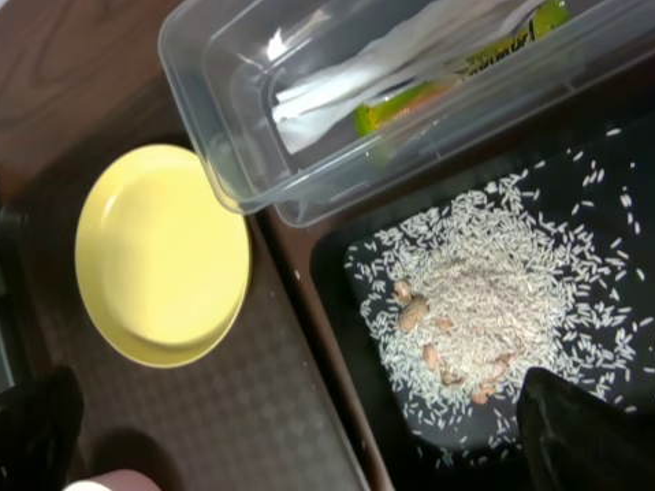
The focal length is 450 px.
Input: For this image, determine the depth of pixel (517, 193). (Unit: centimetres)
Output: Approx. 28.1 cm.
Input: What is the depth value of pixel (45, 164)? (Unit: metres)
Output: Approx. 0.437 m.
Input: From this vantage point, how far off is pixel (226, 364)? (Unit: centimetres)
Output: Approx. 35.9 cm.
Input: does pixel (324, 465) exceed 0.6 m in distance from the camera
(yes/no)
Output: No.
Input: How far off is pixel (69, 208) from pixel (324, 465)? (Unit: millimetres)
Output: Approx. 336 mm.
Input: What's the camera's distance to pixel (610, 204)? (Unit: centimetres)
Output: Approx. 26.5 cm.
